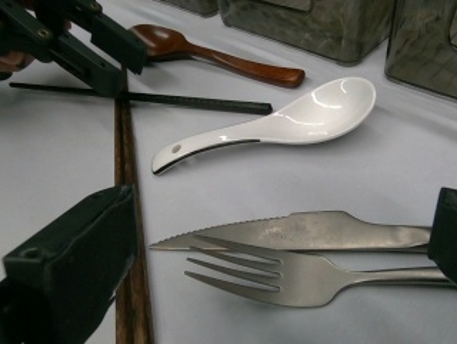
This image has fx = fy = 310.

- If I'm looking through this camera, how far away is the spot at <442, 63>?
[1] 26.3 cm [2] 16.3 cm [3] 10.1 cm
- 2
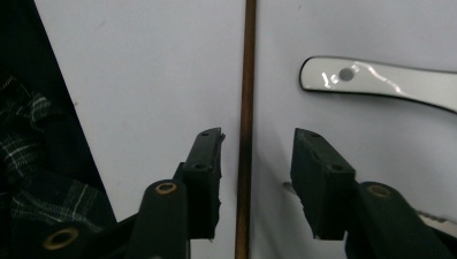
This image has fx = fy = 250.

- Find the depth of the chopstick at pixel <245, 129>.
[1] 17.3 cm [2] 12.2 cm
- 2
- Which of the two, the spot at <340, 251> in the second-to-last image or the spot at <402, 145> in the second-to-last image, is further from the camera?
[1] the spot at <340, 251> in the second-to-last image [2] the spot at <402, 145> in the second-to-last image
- 2
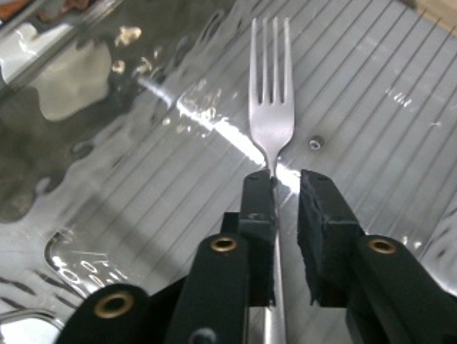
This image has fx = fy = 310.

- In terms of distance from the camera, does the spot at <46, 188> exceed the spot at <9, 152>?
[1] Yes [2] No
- 1
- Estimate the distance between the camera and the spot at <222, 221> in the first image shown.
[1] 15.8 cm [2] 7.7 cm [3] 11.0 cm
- 1
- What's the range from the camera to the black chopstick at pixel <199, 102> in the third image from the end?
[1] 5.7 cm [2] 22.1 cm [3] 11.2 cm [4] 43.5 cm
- 2
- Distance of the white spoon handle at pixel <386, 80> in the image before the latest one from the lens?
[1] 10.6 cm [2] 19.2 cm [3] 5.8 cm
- 1
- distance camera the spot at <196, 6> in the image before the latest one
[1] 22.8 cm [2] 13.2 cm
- 2
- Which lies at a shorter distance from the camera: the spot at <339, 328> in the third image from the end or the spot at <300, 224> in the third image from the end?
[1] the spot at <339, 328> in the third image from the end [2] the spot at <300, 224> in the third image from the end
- 1
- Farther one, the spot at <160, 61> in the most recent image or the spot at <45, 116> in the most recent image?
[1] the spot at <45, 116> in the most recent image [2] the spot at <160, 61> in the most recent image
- 2
